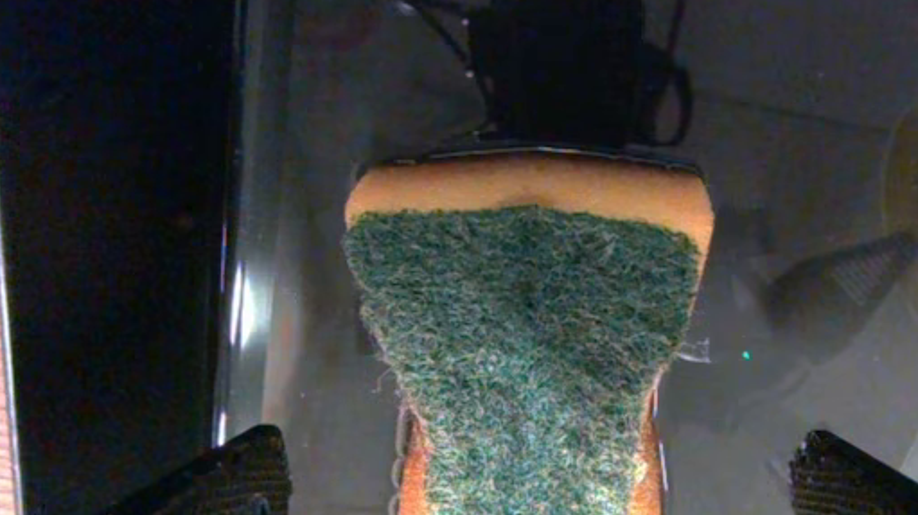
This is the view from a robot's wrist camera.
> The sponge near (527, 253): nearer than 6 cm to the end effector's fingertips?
yes
